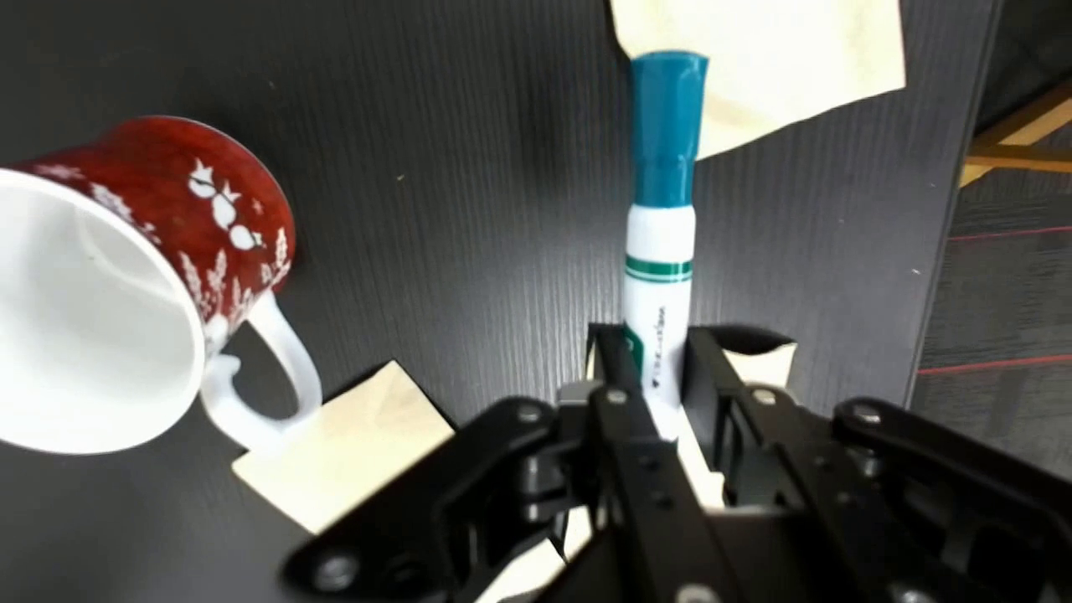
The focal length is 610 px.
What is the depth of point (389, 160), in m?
0.259
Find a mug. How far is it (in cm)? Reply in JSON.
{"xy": [146, 220], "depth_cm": 17.3}
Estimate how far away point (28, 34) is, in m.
0.232
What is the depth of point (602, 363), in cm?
15.1
